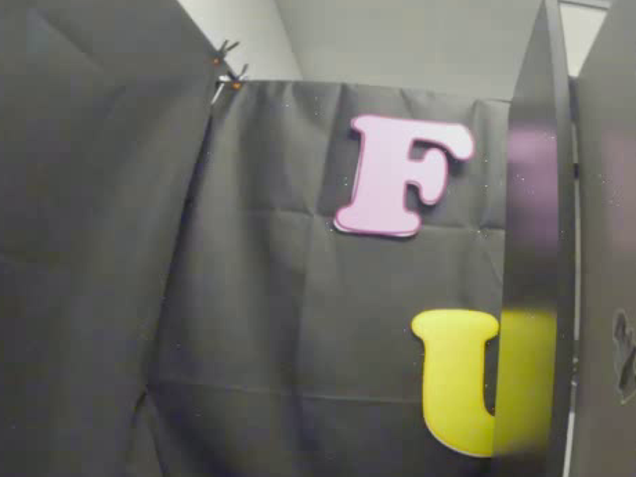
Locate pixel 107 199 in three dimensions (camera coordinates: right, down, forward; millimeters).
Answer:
(-367, -84, 699)

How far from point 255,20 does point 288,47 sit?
499 millimetres

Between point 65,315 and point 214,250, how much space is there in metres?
0.355

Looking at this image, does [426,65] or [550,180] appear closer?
[550,180]

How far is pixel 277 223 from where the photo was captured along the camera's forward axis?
89.8 cm

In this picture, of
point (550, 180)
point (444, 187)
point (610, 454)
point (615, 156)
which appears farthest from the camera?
point (444, 187)

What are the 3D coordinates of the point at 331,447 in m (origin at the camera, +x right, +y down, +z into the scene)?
(0.004, 0.411, 0.701)

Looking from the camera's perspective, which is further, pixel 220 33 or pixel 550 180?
pixel 220 33

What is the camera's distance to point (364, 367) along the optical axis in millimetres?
763

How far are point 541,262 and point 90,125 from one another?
0.706 metres

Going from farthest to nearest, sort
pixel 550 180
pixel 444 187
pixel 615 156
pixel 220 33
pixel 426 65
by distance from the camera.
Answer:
pixel 426 65 → pixel 220 33 → pixel 444 187 → pixel 550 180 → pixel 615 156

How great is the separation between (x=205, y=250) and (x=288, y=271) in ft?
0.579

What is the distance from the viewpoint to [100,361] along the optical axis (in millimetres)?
619

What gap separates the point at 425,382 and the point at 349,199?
44.4cm

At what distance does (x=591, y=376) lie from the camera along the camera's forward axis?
0.253 metres

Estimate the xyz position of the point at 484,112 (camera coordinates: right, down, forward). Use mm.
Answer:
(384, -360, 987)

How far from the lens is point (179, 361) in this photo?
0.765m

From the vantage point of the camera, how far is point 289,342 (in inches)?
31.02

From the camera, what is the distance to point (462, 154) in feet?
3.071

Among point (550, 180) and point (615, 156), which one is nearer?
point (615, 156)

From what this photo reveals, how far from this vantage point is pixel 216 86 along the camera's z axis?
110.6 cm

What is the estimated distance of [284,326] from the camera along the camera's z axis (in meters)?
0.801

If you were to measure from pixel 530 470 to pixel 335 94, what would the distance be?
99.7 cm
